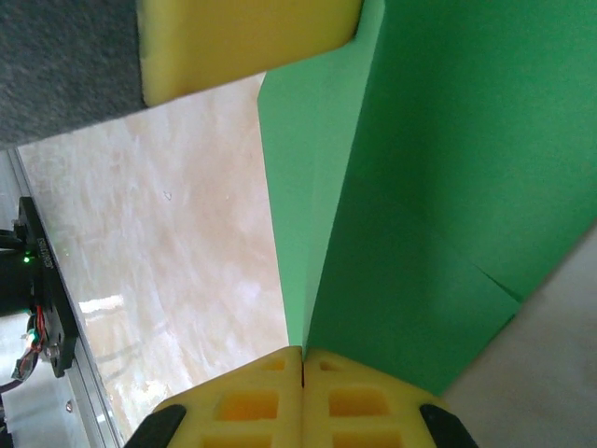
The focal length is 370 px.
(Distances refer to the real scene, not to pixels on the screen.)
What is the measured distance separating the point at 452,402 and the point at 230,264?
3.44 inches

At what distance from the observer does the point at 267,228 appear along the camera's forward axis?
12.4cm

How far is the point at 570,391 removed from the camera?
6.7 cm

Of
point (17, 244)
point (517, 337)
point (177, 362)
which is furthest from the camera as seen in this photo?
point (17, 244)

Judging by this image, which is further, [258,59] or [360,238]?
[360,238]

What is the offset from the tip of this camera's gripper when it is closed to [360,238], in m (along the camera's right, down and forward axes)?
(0.015, -0.033, 0.002)

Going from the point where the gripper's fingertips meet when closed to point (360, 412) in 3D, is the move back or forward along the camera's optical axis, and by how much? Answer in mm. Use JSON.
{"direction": "back", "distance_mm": 21}

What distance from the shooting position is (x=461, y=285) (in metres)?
0.079

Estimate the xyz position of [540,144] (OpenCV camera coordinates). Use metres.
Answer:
(0.044, -0.015, 0.066)

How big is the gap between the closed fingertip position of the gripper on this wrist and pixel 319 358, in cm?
1.3

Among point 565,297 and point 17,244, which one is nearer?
point 565,297

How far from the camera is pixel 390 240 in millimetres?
90

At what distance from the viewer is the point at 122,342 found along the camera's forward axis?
0.228 m

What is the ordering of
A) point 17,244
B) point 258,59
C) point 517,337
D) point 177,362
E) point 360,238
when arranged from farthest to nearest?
point 17,244, point 177,362, point 360,238, point 517,337, point 258,59

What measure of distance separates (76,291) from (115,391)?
0.317 feet

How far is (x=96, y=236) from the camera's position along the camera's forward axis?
0.821ft

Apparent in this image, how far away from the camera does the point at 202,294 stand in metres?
0.156

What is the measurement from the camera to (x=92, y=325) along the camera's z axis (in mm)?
270

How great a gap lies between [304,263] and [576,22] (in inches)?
3.24

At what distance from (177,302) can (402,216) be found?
124 millimetres

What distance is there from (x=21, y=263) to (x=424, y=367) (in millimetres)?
382

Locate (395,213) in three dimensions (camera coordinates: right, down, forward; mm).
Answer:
(23, -4, 88)

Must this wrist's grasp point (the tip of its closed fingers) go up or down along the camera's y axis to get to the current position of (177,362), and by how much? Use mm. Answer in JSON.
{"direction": "down", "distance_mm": 30}

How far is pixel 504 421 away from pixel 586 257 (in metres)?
0.037

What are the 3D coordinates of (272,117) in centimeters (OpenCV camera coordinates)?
(-0.8, -3.5, 11.7)

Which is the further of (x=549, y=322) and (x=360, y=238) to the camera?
(x=360, y=238)

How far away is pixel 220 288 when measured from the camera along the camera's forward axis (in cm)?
14.6
